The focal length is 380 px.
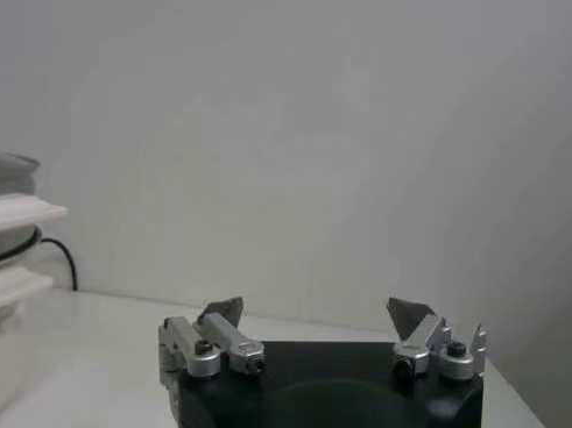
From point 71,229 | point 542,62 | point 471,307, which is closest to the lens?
point 542,62

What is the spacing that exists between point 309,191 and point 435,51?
25.0 cm

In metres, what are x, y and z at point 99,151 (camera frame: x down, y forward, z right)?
(-0.095, 0.590, -0.284)

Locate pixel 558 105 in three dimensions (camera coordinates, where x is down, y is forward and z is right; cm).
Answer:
(-14.1, 48.0, 35.4)

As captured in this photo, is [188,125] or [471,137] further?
[188,125]

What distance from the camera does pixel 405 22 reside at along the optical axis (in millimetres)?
494

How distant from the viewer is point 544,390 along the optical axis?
540 mm

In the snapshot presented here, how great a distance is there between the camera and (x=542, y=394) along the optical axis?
54.1cm

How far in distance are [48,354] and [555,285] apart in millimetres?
656

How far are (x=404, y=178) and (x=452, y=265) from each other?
0.143m

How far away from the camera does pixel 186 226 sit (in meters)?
0.587

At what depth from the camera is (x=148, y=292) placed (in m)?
0.614

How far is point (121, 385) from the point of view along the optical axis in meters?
0.404

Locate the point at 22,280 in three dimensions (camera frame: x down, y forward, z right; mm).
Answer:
(53, 306, -208)

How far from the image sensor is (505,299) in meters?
0.529

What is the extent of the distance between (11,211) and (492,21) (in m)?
0.560

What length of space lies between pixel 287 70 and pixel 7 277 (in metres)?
0.402

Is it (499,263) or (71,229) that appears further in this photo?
(71,229)

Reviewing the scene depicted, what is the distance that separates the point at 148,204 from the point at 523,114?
0.545m

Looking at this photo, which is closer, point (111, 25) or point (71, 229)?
point (111, 25)

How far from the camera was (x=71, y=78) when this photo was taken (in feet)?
1.900

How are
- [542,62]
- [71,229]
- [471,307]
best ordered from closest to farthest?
1. [542,62]
2. [471,307]
3. [71,229]

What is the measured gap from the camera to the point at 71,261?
62.3 centimetres
